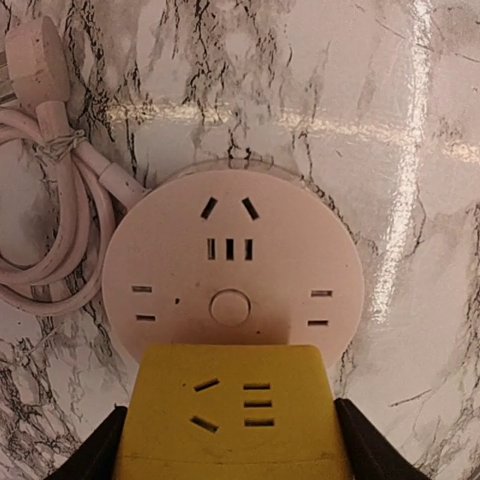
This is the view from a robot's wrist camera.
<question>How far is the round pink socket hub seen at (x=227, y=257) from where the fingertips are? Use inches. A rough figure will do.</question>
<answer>The round pink socket hub seen at (x=227, y=257) is 2 in away.</answer>
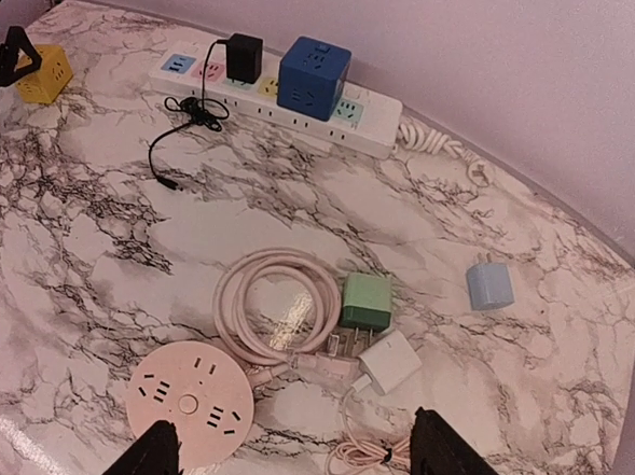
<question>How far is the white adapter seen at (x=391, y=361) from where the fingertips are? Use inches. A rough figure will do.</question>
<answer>The white adapter seen at (x=391, y=361) is 8 in away.</answer>
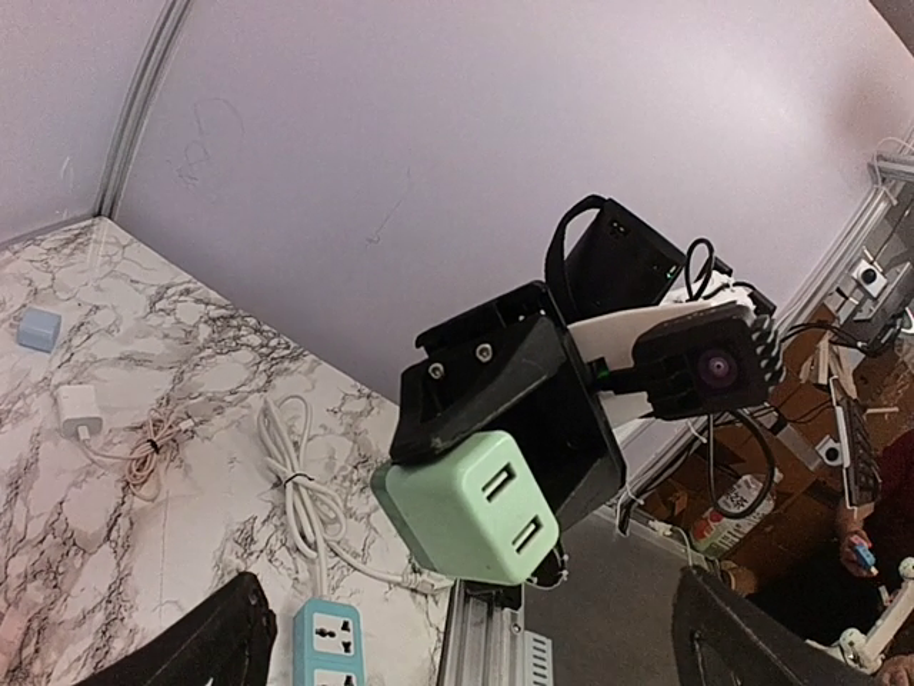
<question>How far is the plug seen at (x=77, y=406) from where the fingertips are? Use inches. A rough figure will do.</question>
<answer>The plug seen at (x=77, y=406) is 17 in away.</answer>
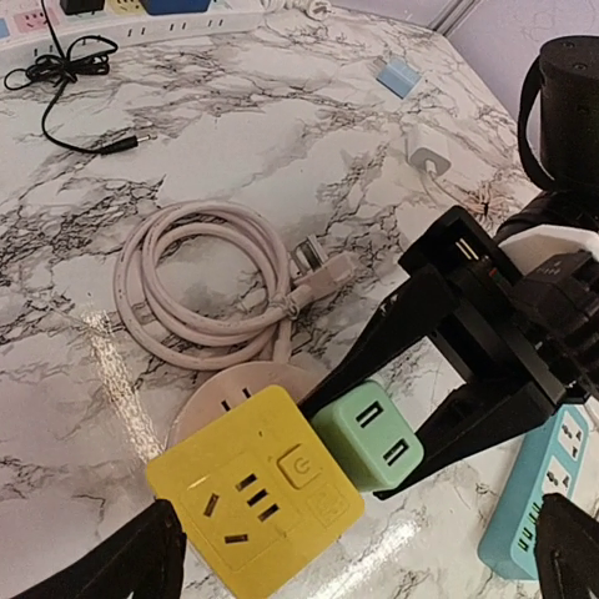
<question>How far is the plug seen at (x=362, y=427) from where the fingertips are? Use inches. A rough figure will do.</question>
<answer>The plug seen at (x=362, y=427) is 2 in away.</answer>
